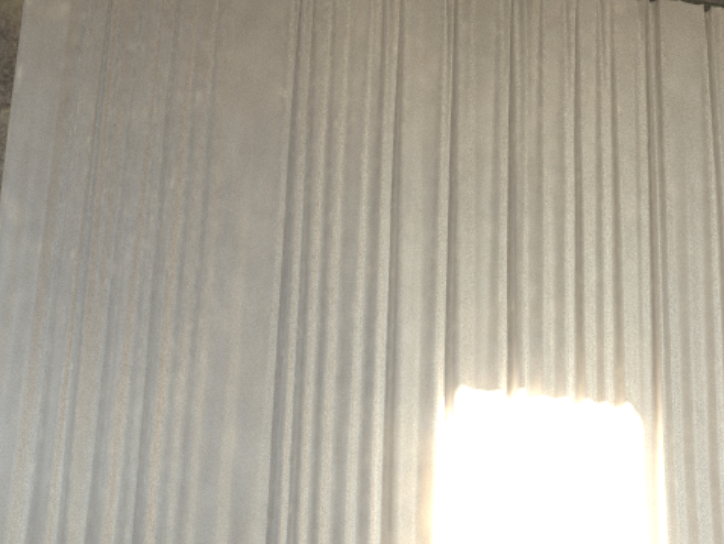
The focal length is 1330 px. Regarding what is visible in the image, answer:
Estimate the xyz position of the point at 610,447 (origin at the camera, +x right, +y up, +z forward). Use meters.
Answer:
(2.24, -1.60, 12.27)

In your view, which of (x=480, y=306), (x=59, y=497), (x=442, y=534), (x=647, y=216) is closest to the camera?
(x=59, y=497)

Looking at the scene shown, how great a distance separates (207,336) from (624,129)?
4651 millimetres

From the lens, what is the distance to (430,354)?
12.1m

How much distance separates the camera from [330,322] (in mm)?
11886

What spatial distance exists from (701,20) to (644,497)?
16.2 feet

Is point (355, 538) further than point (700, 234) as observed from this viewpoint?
No

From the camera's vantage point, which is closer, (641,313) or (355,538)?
(355,538)

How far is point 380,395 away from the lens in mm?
11870

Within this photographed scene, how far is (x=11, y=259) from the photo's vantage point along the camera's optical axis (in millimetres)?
11323

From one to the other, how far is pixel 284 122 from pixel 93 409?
324 centimetres

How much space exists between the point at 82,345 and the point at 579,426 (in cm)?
453

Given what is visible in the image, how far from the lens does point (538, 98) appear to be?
13274 millimetres

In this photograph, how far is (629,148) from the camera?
525 inches

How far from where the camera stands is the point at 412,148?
1271 centimetres

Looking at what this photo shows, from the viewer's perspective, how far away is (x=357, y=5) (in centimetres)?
1306

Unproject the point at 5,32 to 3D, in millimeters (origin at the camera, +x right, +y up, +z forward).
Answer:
(-3261, 2182, 12189)

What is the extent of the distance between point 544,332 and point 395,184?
75.7 inches

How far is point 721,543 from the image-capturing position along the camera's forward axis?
12.2 m

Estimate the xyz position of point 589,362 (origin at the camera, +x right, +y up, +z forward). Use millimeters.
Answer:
(2063, -841, 12458)

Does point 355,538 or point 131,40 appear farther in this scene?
point 131,40

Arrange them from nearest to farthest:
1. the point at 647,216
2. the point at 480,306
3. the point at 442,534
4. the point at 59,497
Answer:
1. the point at 59,497
2. the point at 442,534
3. the point at 480,306
4. the point at 647,216

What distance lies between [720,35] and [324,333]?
17.4ft
